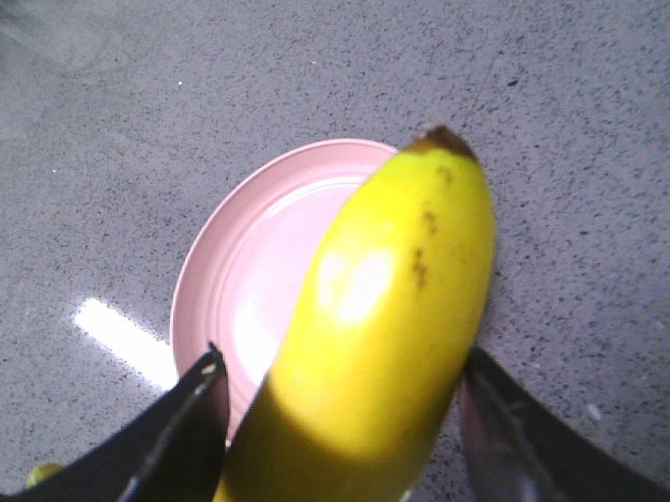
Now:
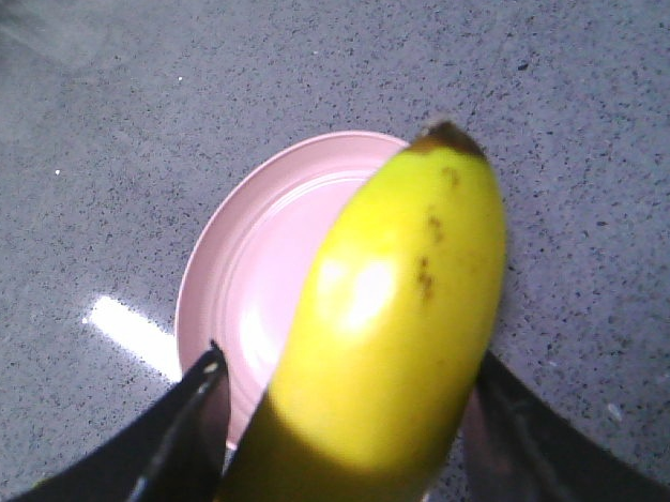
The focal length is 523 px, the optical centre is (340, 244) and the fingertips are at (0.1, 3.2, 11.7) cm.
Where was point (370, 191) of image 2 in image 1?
[370, 187]
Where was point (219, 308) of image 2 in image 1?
[214, 307]
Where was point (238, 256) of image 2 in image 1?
[233, 257]
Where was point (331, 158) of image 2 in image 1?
[327, 165]
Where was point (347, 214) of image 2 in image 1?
[351, 209]
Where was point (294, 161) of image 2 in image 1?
[291, 166]
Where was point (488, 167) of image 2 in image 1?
[479, 169]
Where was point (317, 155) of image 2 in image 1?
[313, 161]
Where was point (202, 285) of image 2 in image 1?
[198, 284]
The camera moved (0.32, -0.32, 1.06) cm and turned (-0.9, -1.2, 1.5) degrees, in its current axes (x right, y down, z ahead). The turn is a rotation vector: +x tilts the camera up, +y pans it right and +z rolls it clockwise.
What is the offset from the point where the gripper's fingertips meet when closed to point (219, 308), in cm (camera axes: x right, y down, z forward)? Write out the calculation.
Match in image 1: (214, 307)
Lens distortion: small
Without the rotation = (214, 307) rotated by (0.9, 1.2, -1.5) degrees = (227, 302)
Parallax in x = 227 - 219 = 8 px, too small to triangulate
Estimated depth ≈ 34.6 cm
Right of the camera = (x - centre x) × depth / focal length = (219 - 340) × 34.6 / 523 = -8.0 cm
Down from the camera = (y - centre y) × depth / focal length = (308 - 244) × 34.6 / 523 = 4.2 cm
From the fingertips = (right, down, depth) - fingertips = (-8.0, 4.2, 34.6) - (0.1, 3.2, 11.7) = (-8.1, 1.0, 22.9) cm
Between the fingers? no
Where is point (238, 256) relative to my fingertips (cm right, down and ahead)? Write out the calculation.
Match in image 1: (233, 257)
Lens distortion: small
Without the rotation = (233, 257) rotated by (0.9, 1.2, -1.5) degrees = (245, 251)
Parallax in x = 245 - 238 = 7 px, too small to triangulate
Estimated depth ≈ 36.1 cm
Right of the camera = (x - centre x) × depth / focal length = (238 - 340) × 36.1 / 523 = -7.0 cm
Down from the camera = (y - centre y) × depth / focal length = (256 - 244) × 36.1 / 523 = 0.8 cm
From the fingertips = (right, down, depth) - fingertips = (-7.0, 0.8, 36.1) - (0.1, 3.2, 11.7) = (-7.1, -2.4, 24.4) cm
Between the fingers? no
